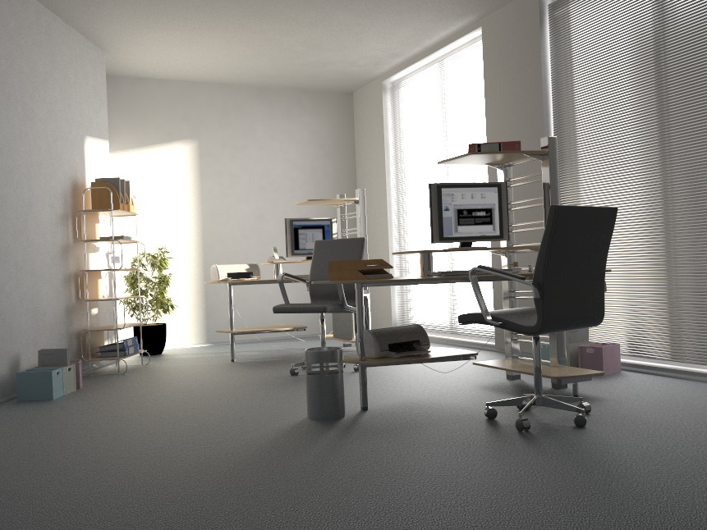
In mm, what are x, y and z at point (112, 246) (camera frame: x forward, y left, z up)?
(6112, 2003, 154)

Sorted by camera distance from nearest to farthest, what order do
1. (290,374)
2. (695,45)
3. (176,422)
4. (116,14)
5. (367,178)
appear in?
(176,422) < (695,45) < (290,374) < (116,14) < (367,178)

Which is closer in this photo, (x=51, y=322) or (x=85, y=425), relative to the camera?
(x=85, y=425)

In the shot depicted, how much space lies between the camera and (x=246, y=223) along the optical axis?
27.8ft

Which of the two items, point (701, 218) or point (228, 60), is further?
point (228, 60)

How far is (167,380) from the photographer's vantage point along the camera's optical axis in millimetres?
5630

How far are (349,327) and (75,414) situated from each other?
2.90 meters

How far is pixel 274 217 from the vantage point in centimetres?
863

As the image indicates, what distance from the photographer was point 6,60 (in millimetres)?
5235

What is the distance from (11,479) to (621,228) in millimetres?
4127

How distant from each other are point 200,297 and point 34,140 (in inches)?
119

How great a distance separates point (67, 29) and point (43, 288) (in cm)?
229

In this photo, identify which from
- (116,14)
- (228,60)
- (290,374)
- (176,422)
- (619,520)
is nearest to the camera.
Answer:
(619,520)

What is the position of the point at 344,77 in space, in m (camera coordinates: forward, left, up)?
(8.35, 0.10, 2.15)

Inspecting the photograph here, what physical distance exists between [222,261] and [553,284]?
557 centimetres

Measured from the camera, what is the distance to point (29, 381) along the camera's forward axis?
4.97 m

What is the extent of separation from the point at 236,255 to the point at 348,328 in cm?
222

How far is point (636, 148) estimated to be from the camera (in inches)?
198

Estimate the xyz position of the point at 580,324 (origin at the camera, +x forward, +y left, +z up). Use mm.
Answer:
(3502, -1101, -288)

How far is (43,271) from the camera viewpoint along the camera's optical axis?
5653mm

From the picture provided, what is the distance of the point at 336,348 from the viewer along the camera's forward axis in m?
4.04

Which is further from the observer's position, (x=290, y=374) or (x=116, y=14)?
(x=116, y=14)

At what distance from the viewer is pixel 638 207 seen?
5.02m
